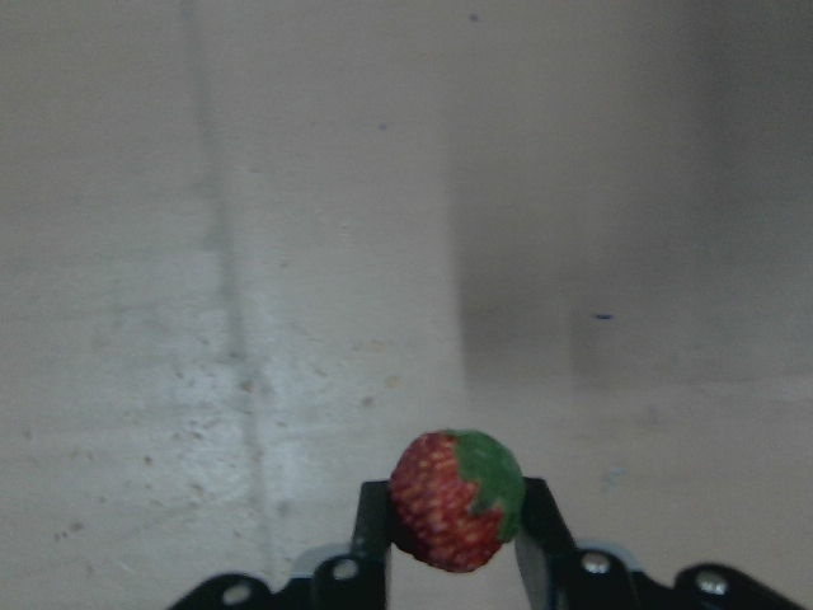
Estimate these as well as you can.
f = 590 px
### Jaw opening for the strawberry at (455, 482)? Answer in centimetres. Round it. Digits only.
3

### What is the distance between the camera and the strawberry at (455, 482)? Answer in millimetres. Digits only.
137

